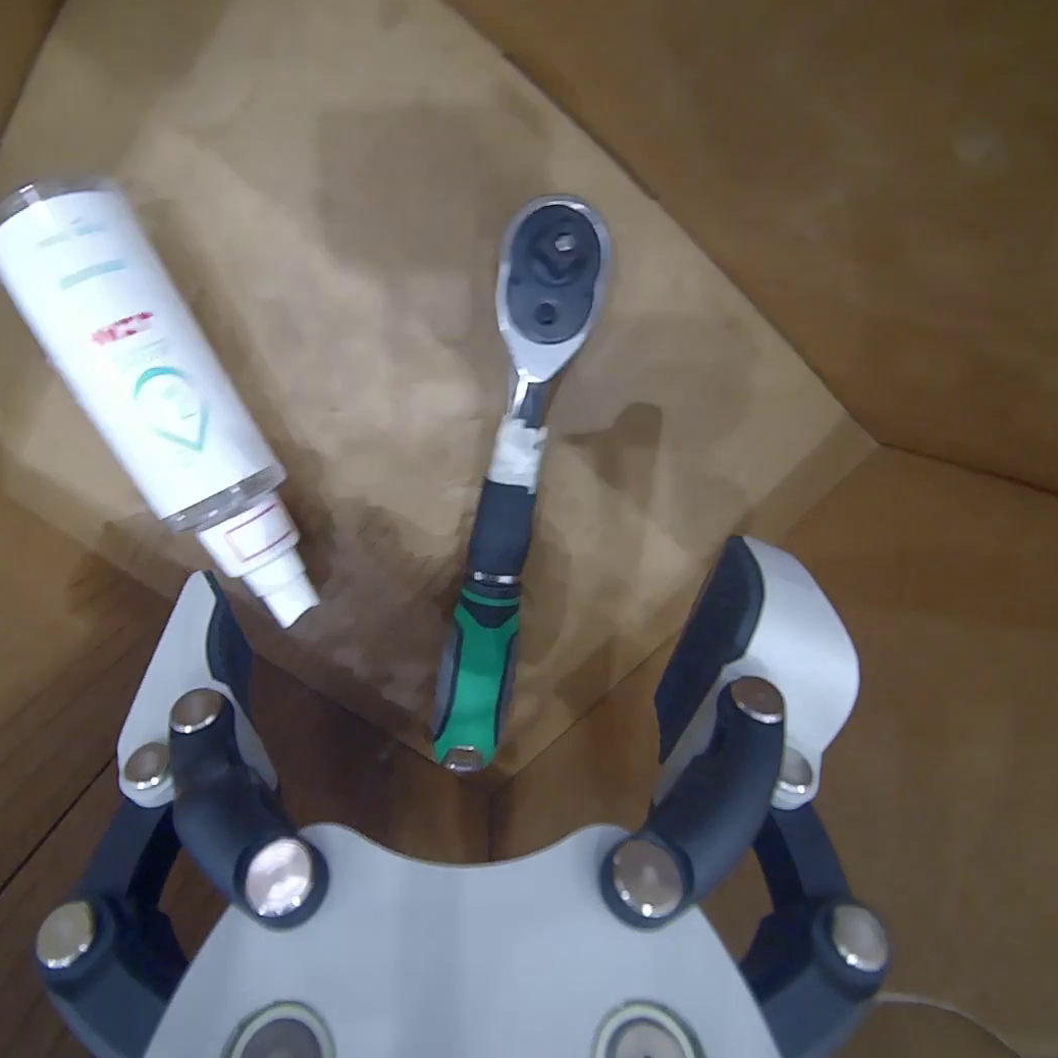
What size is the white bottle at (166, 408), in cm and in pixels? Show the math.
True span ≈ 13.8 cm
Opposite edges: (28, 185), (296, 618)
Span in the image = √((296 - 28)² + (618 - 185)²) = 509 px
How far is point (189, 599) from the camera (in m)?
0.103
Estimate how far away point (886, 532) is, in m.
0.145
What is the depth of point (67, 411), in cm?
16.6
